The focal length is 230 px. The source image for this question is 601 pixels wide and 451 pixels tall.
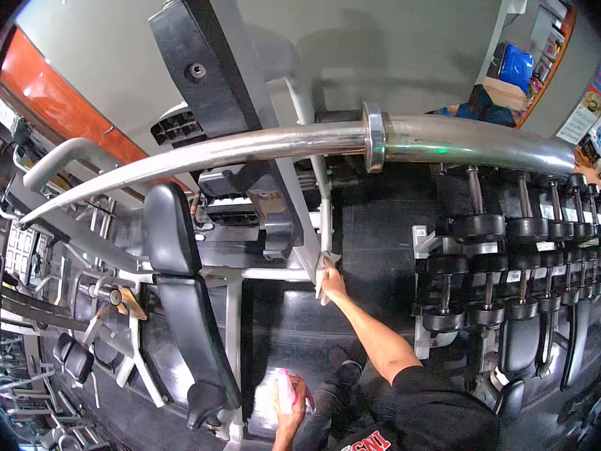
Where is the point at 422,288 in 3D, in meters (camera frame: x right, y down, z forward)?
(0.457, 0.234, 0.755)

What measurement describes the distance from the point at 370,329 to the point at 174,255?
0.75 m

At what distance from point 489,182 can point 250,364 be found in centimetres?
152.0

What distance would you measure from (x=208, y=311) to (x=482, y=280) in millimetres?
1154

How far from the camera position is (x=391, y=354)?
37.9cm

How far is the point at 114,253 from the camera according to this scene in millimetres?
1656

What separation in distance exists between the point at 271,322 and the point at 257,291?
0.21 m

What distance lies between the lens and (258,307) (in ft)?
4.37

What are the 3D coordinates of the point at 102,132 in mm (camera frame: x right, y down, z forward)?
(-1069, -513, 819)

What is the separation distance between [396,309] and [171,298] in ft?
3.87

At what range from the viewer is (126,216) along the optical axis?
186.5 centimetres

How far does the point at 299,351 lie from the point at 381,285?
0.62 meters

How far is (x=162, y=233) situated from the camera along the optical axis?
79.6cm

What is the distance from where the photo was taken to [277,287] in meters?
1.37

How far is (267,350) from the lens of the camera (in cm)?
125.2

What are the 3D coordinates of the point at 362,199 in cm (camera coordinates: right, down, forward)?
(39.7, -16.7, 144.3)

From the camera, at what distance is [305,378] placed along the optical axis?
3.911 ft

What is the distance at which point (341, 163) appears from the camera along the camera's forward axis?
1.25 m
